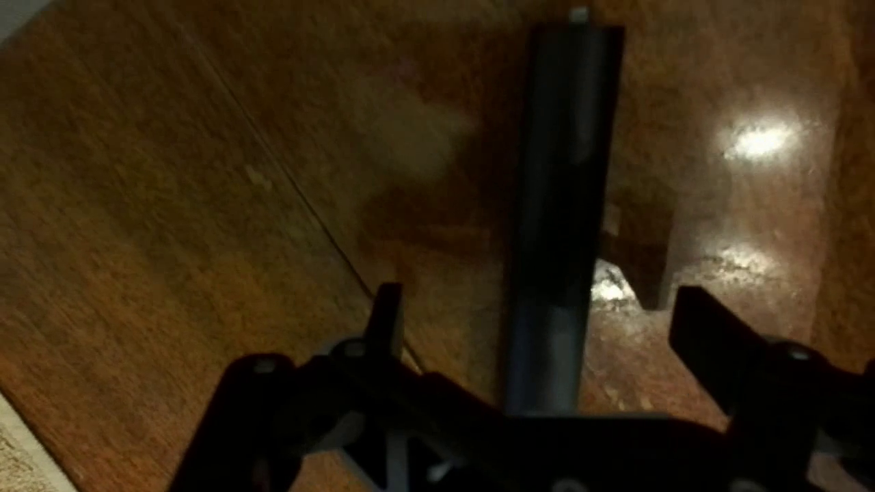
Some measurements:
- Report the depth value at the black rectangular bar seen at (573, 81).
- ~0.133 m.
